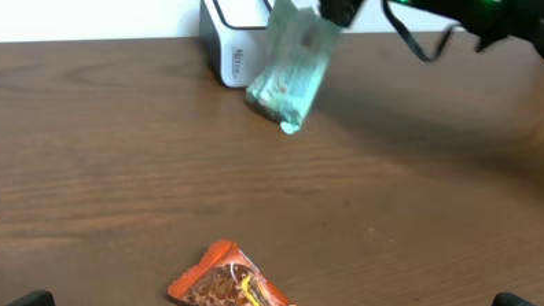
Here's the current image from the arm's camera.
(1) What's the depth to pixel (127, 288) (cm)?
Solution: It's 28.5 centimeters away.
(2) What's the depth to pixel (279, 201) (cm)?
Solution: It's 37.8 centimeters away.
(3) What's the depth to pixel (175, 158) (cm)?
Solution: It's 40.5 centimeters away.
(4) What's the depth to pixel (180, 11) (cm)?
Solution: It's 60.8 centimeters away.
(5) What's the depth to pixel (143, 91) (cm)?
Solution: It's 49.3 centimeters away.
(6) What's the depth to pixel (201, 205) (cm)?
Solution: It's 35.9 centimeters away.
